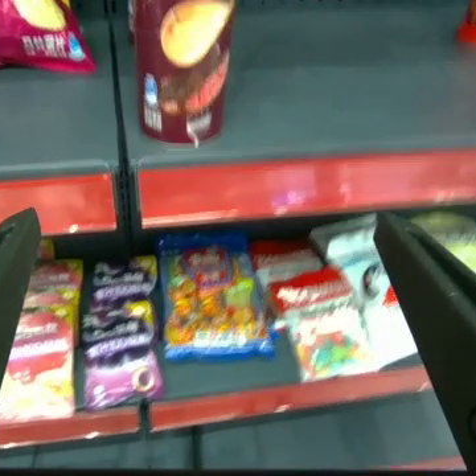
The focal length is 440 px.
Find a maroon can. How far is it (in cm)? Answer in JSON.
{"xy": [183, 27], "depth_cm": 26.2}
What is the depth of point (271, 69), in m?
0.424
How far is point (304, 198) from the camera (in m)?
0.330
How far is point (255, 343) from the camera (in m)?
0.645
